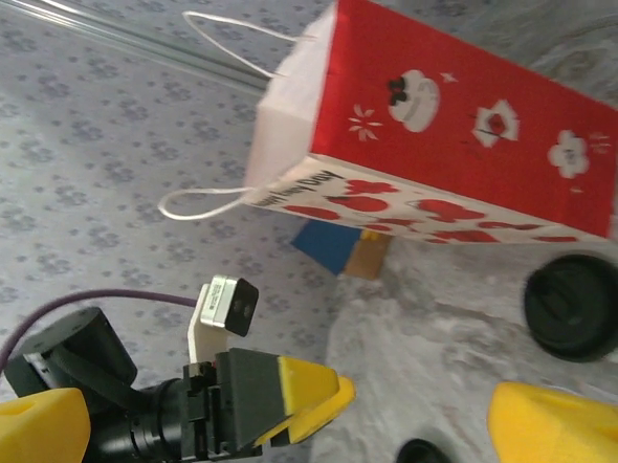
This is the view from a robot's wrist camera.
(1) Where, left or right, would the black lid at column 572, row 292 be in a top-bottom flipped copy of the picture? Return JSON.
Solution: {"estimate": "right"}
(2) Counting pixel columns from the left edge, does the black lid come after the middle column? Return JSON.
Solution: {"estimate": "yes"}
